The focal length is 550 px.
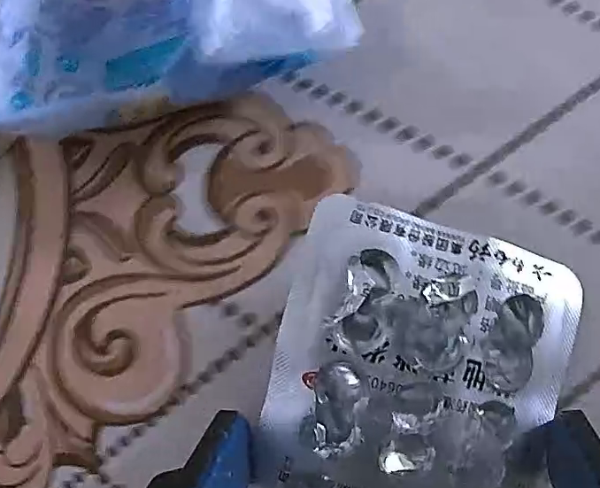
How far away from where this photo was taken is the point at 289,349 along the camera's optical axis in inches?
4.39

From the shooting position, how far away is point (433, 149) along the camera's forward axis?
4.79 inches

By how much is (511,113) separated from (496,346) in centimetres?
5.5

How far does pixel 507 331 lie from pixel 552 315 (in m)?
0.01

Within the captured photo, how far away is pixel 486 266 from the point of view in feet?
0.35

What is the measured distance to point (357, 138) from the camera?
126 millimetres

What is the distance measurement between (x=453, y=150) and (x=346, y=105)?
2.7 cm

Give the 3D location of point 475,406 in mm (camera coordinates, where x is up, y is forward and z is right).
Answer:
(-32, 103, 35)

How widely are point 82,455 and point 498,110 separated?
134 millimetres

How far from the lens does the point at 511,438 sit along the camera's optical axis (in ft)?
0.33

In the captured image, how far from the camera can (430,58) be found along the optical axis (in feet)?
0.41

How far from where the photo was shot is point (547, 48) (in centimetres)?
12.0

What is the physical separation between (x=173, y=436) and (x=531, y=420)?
82mm

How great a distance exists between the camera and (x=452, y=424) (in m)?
0.10

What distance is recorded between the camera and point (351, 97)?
5.00 inches

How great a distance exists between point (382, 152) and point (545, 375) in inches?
2.40

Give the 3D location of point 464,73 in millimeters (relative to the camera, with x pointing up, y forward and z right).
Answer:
(41, 123, 38)

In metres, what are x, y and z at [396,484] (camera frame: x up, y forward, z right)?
(-0.049, 0.103, 0.018)
